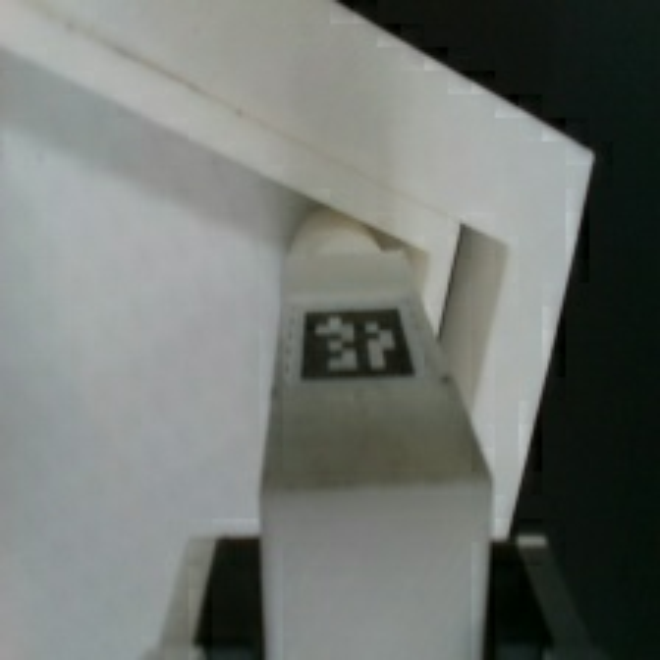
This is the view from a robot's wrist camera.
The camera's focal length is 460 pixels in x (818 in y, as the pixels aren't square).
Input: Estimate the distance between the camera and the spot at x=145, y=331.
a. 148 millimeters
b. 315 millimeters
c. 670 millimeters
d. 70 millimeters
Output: a
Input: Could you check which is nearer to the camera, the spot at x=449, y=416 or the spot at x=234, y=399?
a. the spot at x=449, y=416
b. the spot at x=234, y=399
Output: a
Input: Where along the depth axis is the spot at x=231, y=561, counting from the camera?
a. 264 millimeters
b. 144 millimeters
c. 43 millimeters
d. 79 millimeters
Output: d
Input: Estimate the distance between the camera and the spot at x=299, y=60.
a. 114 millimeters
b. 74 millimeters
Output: a
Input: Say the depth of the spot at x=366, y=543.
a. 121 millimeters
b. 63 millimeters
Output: b
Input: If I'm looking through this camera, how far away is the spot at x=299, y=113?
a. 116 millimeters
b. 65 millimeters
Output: a
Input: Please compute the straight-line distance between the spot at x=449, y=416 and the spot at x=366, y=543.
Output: 18 millimeters
